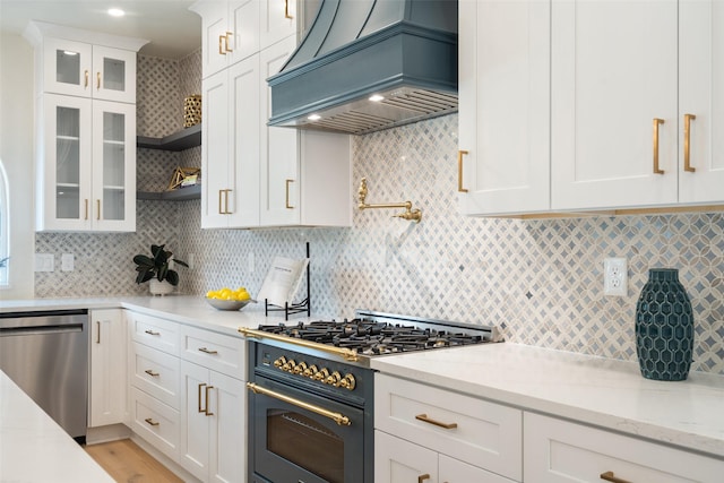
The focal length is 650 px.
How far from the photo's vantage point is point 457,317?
2619 millimetres

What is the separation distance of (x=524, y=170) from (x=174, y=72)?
3895 millimetres

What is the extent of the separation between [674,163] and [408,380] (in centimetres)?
94

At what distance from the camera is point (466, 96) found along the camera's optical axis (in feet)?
7.06

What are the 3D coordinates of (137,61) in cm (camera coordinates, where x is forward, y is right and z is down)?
(498, -173, -139)

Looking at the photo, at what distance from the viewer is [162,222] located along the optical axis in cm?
506

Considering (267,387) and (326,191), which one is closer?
(267,387)

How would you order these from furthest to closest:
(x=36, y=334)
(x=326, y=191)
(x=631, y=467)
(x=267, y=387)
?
1. (x=36, y=334)
2. (x=326, y=191)
3. (x=267, y=387)
4. (x=631, y=467)

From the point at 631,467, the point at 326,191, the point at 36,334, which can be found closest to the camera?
the point at 631,467

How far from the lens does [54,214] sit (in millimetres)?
4281

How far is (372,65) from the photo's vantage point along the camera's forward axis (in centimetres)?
230

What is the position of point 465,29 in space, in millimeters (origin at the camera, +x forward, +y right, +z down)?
(2182, 350, -715)

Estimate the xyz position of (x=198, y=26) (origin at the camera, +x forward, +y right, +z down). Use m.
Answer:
(4.34, -1.10, -1.45)

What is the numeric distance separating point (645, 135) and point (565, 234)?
65 centimetres

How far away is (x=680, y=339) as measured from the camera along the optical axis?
169cm

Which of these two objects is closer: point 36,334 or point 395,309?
point 395,309

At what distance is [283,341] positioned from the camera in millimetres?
2502

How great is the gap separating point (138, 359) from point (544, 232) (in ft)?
8.95

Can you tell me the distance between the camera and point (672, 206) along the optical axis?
5.31 feet

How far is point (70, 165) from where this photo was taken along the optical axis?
14.3 feet

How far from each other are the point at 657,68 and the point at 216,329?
2.16 metres

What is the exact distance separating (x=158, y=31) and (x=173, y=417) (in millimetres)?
2601
